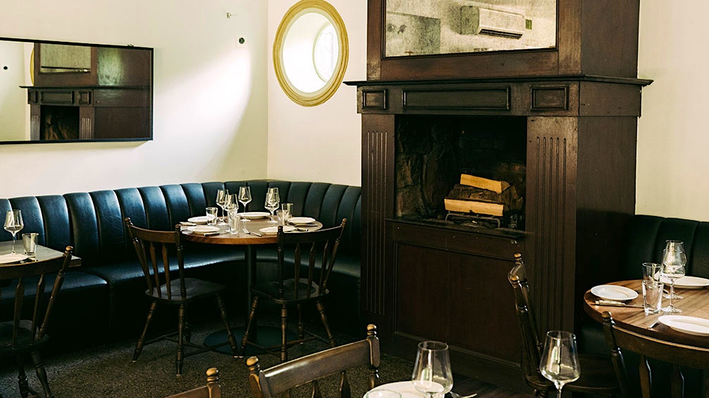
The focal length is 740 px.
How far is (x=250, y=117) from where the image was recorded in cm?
630

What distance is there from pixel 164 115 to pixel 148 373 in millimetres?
2193

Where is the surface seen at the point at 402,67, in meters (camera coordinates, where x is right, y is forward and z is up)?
(0.29, 4.44, 0.79)

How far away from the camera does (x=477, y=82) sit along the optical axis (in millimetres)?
3974

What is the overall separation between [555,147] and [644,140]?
770 millimetres

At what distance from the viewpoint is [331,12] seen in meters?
5.74

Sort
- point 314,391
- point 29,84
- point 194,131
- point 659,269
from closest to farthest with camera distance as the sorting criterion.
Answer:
point 314,391
point 659,269
point 29,84
point 194,131

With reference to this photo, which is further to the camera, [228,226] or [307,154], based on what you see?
[307,154]

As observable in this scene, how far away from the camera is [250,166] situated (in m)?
6.33

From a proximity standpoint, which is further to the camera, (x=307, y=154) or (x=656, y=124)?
(x=307, y=154)

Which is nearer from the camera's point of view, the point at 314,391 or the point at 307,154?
the point at 314,391

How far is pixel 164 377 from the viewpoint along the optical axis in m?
4.18

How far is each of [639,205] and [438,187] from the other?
3.94 feet

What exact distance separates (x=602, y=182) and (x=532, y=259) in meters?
0.55

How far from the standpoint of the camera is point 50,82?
5009mm

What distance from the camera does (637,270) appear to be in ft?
13.1

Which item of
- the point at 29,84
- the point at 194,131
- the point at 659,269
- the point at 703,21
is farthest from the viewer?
the point at 194,131

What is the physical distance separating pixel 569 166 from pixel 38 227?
129 inches

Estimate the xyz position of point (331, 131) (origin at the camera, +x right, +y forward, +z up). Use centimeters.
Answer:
(-18, 586, 54)

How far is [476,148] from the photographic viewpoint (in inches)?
187

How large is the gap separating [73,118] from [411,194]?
242cm

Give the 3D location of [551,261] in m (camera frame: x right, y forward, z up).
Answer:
(1.00, 3.82, -0.31)

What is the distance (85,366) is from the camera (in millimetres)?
4339
